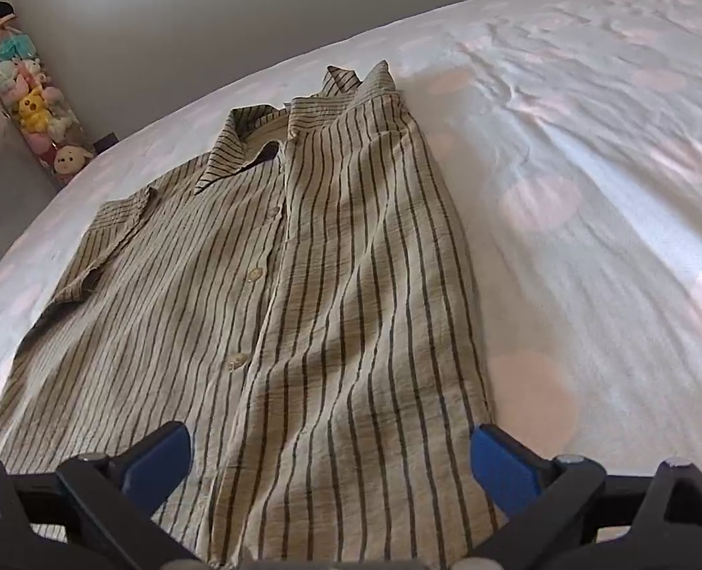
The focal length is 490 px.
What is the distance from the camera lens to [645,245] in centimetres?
27.8

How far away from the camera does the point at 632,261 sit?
270 millimetres

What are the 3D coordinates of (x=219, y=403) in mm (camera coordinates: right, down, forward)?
(-87, 79, 313)

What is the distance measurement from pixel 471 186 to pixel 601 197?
10.9 centimetres

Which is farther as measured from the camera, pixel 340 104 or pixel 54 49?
pixel 54 49

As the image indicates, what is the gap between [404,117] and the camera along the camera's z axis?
0.542 meters

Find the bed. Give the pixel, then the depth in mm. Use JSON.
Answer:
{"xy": [638, 183], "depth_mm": 325}

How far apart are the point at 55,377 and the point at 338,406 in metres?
0.302

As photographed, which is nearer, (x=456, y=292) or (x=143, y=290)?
(x=456, y=292)

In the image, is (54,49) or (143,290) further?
(54,49)

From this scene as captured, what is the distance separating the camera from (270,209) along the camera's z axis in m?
0.497

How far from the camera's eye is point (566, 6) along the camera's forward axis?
2.490ft

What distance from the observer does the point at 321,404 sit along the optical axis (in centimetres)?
27.7

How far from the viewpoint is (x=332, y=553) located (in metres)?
0.201

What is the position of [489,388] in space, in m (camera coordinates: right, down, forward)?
(0.073, 0.053, 0.247)

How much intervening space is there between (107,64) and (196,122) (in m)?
1.477

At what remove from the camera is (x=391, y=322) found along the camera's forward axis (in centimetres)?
30.1

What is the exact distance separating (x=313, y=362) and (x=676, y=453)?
20.9cm
